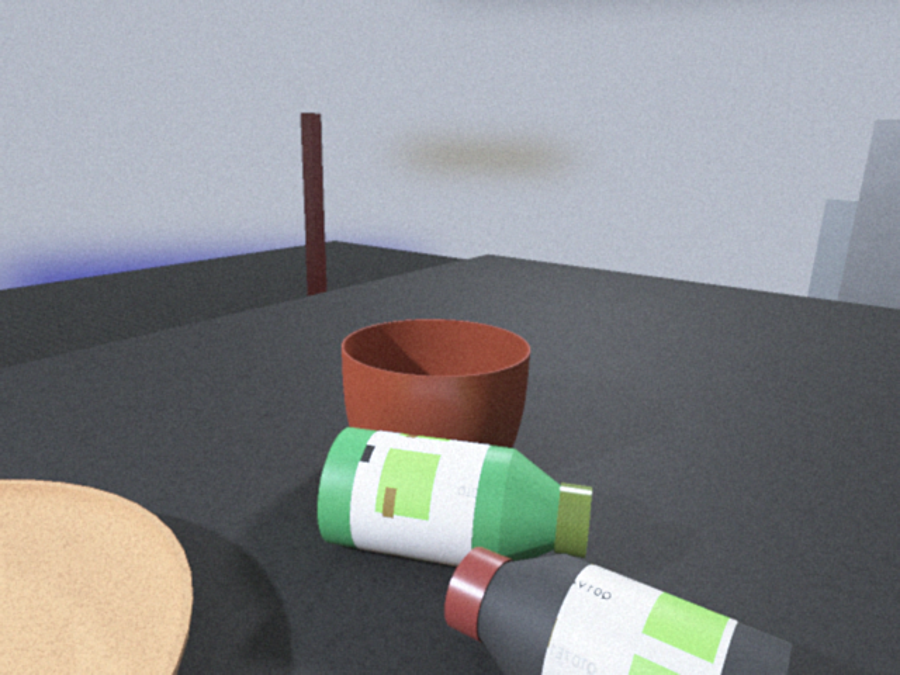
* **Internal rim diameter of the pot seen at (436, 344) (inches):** 4.1 inches
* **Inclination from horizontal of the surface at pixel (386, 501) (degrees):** 67 deg
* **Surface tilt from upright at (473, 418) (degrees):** 3 deg
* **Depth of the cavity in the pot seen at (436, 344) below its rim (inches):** 2.5 inches
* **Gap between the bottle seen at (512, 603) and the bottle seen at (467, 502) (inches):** 0.4 inches
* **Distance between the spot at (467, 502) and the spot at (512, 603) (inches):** 2.3 inches
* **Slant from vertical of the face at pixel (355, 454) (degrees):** 62 deg
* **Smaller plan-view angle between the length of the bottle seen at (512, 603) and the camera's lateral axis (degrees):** 34 deg
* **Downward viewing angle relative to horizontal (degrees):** 17 deg
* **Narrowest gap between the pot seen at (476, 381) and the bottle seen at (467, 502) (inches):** 0.4 inches
